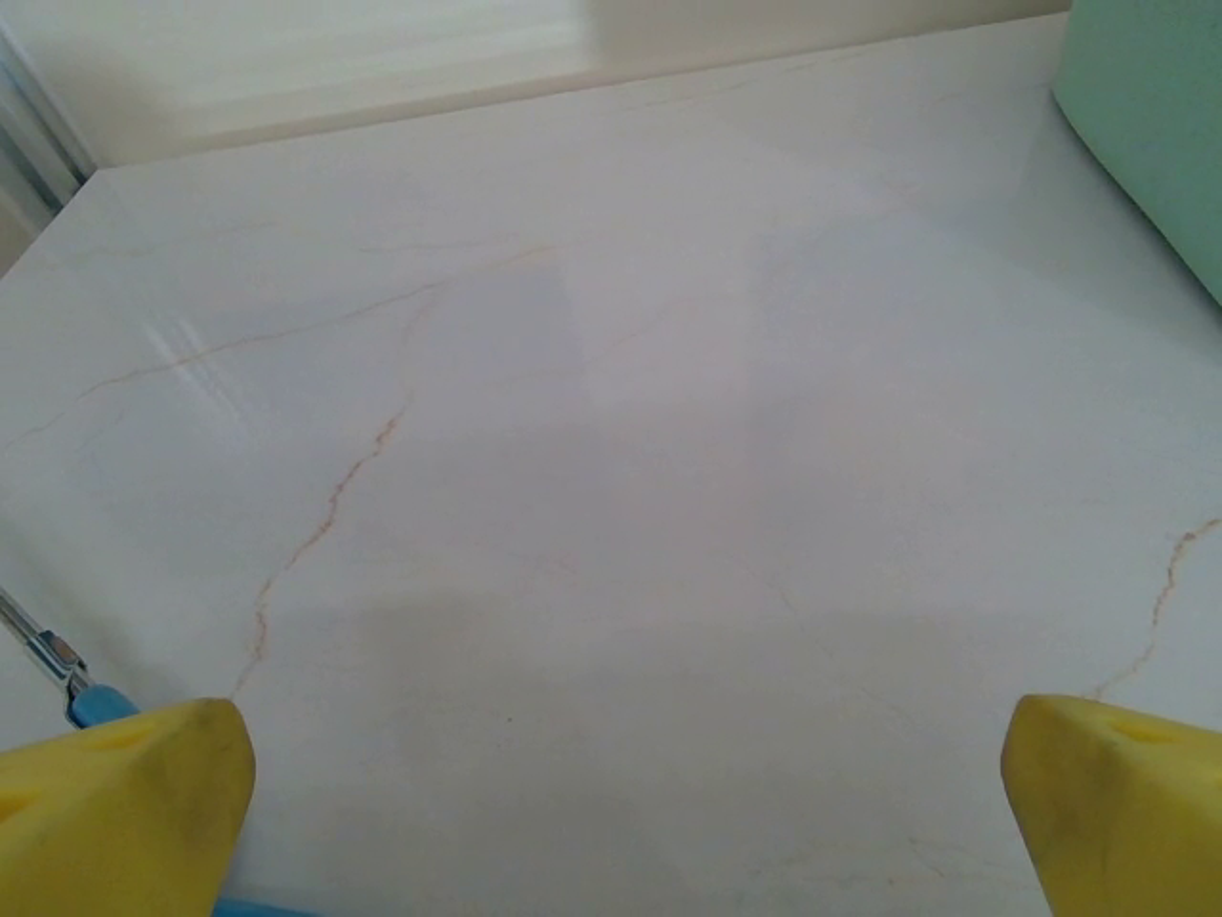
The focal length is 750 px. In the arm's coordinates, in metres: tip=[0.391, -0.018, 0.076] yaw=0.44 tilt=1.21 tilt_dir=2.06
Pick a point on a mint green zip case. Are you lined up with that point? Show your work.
Mint green zip case: at (1156, 134)
Spot straight below the gripper: (667, 876)
Error right in the picture: about 0.162 m
Error up in the picture: about 0.189 m
Picture right, in the arm's axes = (cos(yaw), sin(yaw)) = (cos(0.44), sin(0.44)) = (0.905, 0.426)
Picture up, in the arm's axes = (-sin(yaw), cos(yaw)) = (-0.426, 0.905)
Move = error right * picture right + error up * picture up = 0.162 * (0.905, 0.426) + 0.189 * (-0.426, 0.905) = (0.066, 0.240) m
Target = tip + move = (0.391, -0.018) + (0.066, 0.240) = (0.457, 0.222) m
Distance to move = sqrt(0.066^2 + 0.240^2) = 0.249 m
Lined up (within 0.02 m)? 0.249 >= 0.02, so no
